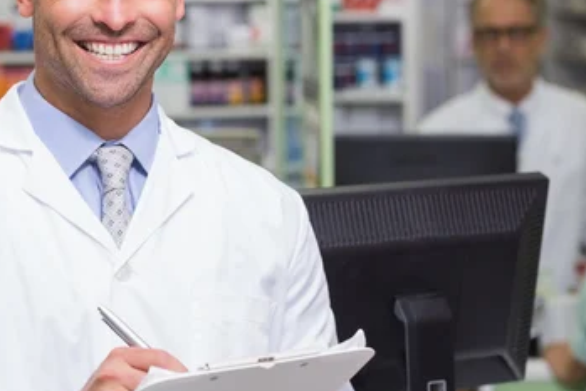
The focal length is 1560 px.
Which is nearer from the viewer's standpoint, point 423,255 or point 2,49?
point 423,255

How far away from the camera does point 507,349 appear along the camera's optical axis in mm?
2532

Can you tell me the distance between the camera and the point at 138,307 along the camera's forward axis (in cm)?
188

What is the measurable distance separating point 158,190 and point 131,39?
204 millimetres

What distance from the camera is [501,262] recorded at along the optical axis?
2454 mm

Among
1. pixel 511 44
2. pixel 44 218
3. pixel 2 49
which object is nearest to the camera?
pixel 44 218

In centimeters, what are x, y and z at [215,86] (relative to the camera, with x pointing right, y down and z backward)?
(-37, -53, -753)

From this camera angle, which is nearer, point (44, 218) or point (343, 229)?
point (44, 218)

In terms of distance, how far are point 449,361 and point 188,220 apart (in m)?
0.60

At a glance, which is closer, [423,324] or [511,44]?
[423,324]

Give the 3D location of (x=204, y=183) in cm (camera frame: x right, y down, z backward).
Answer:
(-11, -2, -201)

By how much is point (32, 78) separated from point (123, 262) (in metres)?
0.30

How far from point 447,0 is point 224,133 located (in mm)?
3797

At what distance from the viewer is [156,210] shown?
1.94 metres

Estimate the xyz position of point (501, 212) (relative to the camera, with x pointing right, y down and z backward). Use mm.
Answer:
(324, 26, -2433)

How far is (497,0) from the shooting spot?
5.18 meters

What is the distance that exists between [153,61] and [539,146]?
347 centimetres

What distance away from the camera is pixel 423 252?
239 centimetres

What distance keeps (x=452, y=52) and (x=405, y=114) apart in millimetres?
1742

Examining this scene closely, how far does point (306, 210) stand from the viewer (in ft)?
7.10

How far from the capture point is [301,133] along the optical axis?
5137mm

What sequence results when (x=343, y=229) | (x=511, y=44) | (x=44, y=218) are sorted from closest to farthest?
(x=44, y=218), (x=343, y=229), (x=511, y=44)

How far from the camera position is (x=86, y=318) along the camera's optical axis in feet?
6.10
